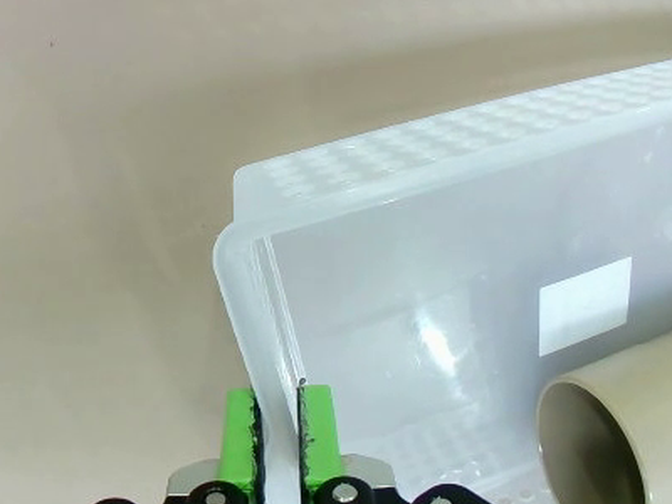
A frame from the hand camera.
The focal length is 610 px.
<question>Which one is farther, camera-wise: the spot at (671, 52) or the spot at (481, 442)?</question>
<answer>The spot at (481, 442)</answer>
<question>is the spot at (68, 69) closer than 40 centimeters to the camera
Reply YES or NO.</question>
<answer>YES</answer>
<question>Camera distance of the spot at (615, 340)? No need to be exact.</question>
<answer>Approximately 27 centimeters</answer>
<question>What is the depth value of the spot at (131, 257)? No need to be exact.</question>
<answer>Approximately 24 centimeters</answer>
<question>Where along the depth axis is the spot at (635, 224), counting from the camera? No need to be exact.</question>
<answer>Approximately 25 centimeters</answer>
